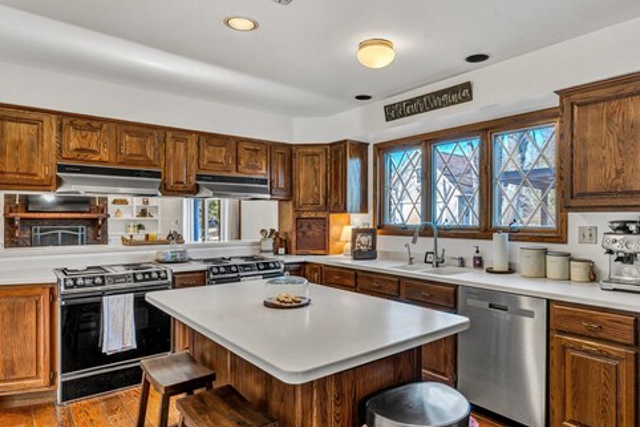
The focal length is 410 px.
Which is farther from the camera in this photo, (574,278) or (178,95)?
(178,95)

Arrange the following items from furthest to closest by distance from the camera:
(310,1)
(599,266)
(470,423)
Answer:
1. (599,266)
2. (310,1)
3. (470,423)

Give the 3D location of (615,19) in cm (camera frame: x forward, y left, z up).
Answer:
(230, -174, 114)

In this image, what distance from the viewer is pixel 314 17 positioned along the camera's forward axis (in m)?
2.41

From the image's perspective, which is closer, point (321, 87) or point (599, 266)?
point (599, 266)

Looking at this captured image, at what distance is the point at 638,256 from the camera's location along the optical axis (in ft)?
7.29

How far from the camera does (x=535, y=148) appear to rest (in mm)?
3153

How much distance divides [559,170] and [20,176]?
406 centimetres

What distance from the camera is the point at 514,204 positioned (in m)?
3.30

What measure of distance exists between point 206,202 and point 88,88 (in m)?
1.49

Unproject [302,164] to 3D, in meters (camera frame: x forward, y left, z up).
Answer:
(4.76, 0.20, 0.57)

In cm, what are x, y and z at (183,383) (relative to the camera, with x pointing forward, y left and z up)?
(189, 61, -77)

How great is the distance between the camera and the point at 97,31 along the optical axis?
2672 mm

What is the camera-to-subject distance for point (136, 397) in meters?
3.23

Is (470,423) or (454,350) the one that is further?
(454,350)

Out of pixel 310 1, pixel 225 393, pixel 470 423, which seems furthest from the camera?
pixel 310 1

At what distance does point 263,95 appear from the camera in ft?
13.0

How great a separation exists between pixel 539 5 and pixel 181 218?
3.64m

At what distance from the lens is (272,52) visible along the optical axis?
2.95 m

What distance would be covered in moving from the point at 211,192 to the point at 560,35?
10.5 feet

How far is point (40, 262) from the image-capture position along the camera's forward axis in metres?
3.66

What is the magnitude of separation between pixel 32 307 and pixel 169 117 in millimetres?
1937

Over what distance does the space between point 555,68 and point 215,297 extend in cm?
262
